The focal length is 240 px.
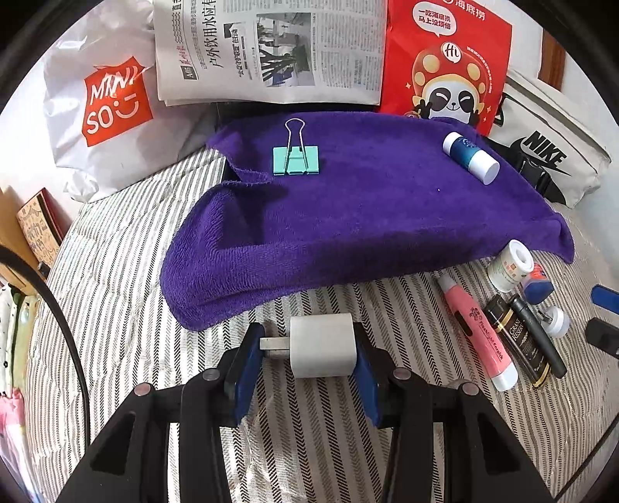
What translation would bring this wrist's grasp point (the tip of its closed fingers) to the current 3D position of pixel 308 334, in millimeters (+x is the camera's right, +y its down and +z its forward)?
(2, -7, -32)

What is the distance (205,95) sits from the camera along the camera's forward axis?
0.147 m

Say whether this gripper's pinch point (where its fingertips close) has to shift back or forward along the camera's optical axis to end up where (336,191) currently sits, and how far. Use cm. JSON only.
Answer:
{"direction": "forward", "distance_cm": 5.6}

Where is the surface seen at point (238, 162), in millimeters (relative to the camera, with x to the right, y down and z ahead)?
(-53, -85, 170)

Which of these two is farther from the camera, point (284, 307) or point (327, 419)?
point (284, 307)

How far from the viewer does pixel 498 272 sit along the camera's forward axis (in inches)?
5.17

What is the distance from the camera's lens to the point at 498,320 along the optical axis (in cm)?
11.2

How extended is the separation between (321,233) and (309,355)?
0.089m

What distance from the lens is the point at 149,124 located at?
169 millimetres

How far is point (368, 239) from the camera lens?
0.114m

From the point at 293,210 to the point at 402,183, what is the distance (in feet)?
0.356

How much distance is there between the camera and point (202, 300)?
0.114m

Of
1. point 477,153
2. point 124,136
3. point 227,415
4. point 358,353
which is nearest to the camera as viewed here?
point 227,415

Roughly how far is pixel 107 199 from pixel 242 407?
0.988 ft

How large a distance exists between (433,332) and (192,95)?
24.2cm

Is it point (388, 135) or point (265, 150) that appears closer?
point (265, 150)

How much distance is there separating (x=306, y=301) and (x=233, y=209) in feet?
0.228

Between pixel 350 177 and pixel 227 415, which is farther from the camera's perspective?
pixel 350 177

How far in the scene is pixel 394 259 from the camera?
123 millimetres

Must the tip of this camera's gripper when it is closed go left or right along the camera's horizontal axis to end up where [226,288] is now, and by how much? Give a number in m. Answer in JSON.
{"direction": "left", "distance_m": 0.037}

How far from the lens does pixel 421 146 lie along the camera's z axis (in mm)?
249

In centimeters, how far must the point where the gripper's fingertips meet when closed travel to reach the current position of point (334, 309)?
2.1

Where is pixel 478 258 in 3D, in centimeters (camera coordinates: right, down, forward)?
(13.0, -0.8, 14.4)

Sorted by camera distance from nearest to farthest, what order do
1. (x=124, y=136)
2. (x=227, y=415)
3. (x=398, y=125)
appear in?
(x=227, y=415)
(x=124, y=136)
(x=398, y=125)

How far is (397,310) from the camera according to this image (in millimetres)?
129

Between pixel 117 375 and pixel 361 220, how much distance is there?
0.199m

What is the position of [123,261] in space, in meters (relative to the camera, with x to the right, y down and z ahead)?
(-0.152, -0.007, 0.157)
